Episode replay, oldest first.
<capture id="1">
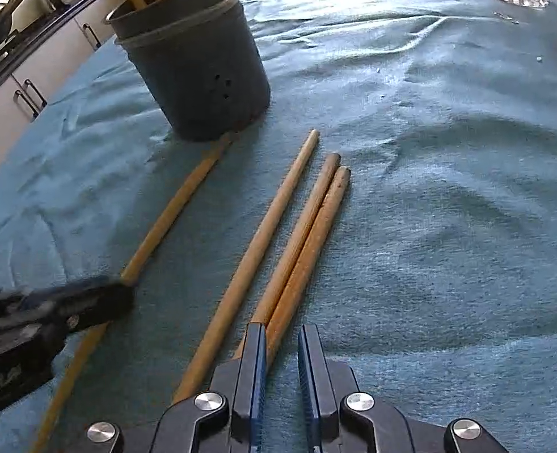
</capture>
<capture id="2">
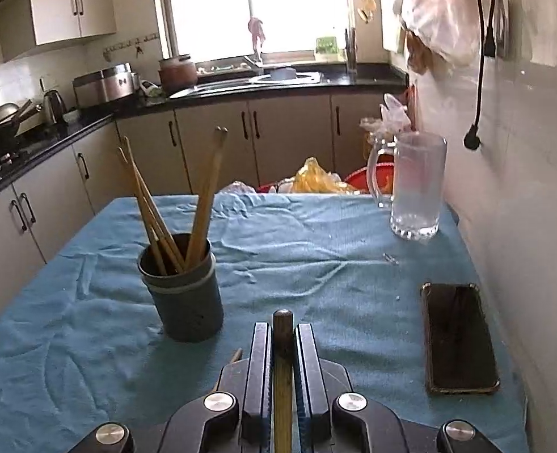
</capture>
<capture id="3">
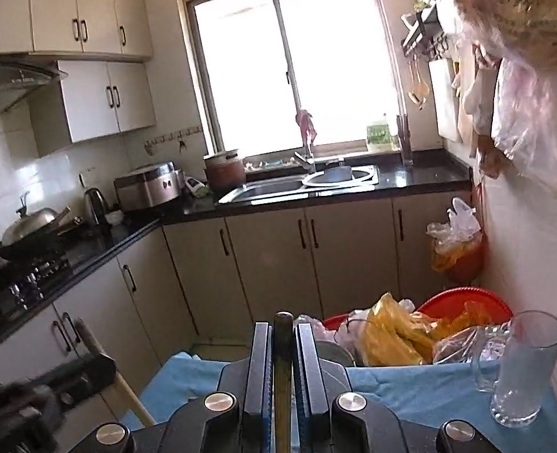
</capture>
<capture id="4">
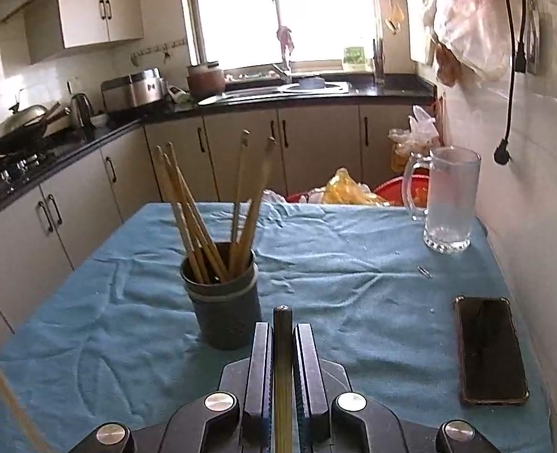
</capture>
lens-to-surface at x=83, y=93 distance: 67.7 inches
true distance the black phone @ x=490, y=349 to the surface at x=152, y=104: 73.7 inches
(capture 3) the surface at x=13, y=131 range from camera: 52.5 inches
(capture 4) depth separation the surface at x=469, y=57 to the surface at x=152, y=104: 45.7 inches
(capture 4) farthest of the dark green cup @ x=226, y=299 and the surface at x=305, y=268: the surface at x=305, y=268
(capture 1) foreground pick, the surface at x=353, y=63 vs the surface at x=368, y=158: the surface at x=368, y=158
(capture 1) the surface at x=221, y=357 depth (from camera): 5.3 inches
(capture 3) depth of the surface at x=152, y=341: 59.3 inches
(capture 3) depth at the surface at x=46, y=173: 61.1 inches
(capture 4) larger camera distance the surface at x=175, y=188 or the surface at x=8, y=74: the surface at x=8, y=74
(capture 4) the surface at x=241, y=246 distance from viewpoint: 14.6 inches
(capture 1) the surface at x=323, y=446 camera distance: 2.6 inches
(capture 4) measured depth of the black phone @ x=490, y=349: 12.6 inches
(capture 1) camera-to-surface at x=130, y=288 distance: 6.4 inches
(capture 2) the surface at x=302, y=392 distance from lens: 3.3 inches
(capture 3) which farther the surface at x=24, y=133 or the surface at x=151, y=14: the surface at x=151, y=14
